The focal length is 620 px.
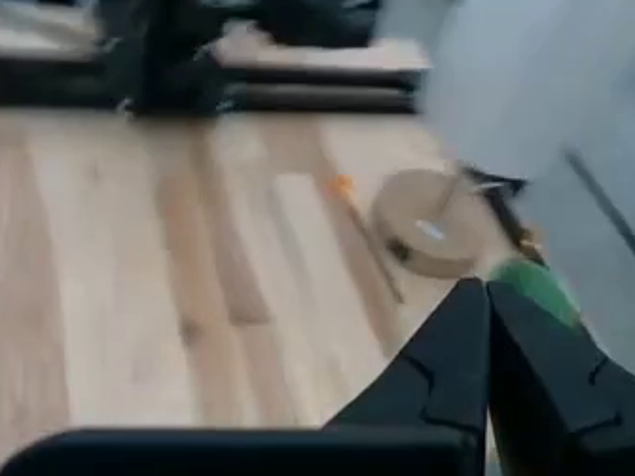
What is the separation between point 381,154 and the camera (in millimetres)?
786

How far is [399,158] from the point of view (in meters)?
0.789

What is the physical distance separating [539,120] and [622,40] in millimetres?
95

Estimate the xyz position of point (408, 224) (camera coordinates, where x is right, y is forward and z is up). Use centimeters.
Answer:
(10.1, 67.1, 1.5)

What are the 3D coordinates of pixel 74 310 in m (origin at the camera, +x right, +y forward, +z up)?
(-0.198, 0.561, -0.059)

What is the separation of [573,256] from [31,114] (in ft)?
6.084

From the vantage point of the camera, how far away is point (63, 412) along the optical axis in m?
0.506

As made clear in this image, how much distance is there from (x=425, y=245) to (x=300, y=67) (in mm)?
324

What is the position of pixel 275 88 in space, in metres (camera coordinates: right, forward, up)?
(-0.050, 0.792, 0.190)

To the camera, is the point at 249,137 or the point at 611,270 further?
the point at 611,270

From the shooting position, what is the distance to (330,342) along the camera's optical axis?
1.950 ft

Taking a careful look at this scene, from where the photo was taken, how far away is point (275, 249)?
65.0cm

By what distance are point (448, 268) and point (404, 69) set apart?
0.370 meters

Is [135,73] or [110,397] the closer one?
[110,397]

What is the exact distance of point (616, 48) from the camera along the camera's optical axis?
1.416 ft

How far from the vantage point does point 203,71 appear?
2.363 ft

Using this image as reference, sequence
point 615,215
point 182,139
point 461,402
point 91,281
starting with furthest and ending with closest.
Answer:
point 615,215
point 182,139
point 91,281
point 461,402

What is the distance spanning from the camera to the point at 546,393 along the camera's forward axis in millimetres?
65

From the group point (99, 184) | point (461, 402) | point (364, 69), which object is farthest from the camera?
point (364, 69)

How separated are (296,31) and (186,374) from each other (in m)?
0.294

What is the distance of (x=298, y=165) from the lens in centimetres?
73.5

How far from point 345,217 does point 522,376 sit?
626 mm

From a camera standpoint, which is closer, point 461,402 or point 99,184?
point 461,402
